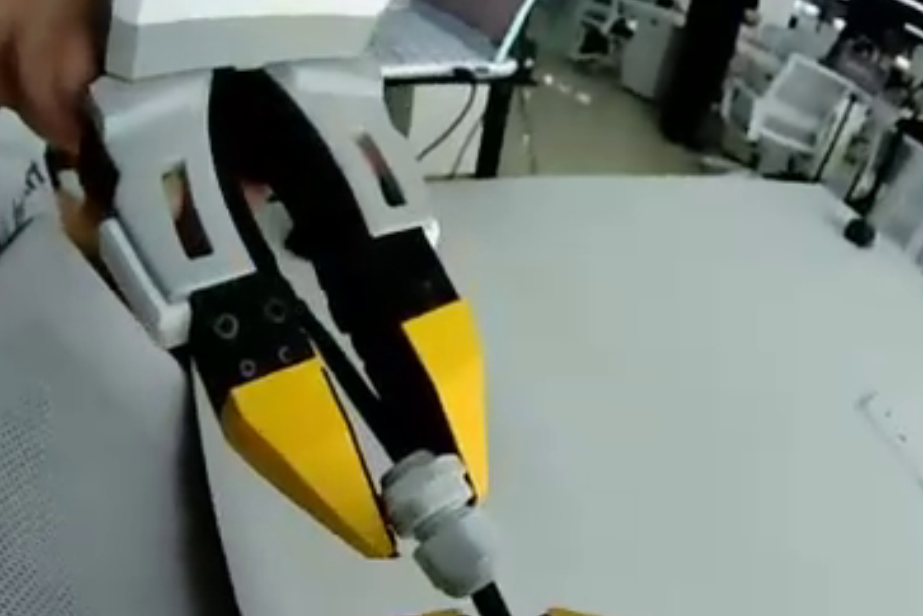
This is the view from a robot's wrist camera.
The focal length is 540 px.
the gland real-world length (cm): 3
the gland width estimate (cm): 2
